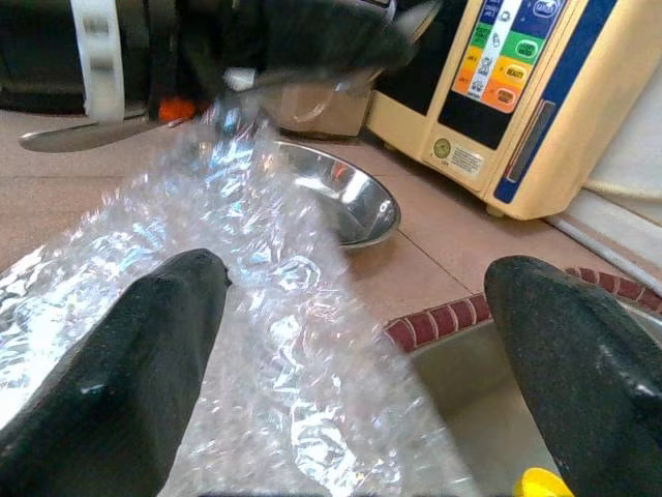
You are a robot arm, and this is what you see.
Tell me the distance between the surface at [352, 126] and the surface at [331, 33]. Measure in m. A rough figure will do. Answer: 0.32
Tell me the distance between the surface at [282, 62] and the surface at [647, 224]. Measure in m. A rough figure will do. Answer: 0.43
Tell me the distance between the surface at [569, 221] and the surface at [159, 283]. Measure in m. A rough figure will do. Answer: 0.47
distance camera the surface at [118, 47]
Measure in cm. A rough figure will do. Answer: 12
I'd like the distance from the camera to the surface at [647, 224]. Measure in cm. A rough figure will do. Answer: 41
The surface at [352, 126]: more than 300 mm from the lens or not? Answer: Yes
